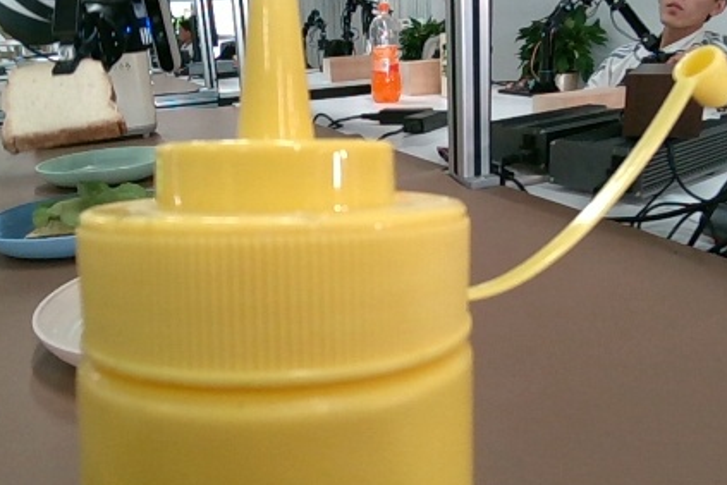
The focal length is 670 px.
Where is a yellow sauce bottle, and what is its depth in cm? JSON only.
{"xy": [274, 375], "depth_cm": 8.4}
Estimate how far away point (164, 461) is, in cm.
8.6
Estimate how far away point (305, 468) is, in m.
0.09
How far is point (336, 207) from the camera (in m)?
0.09
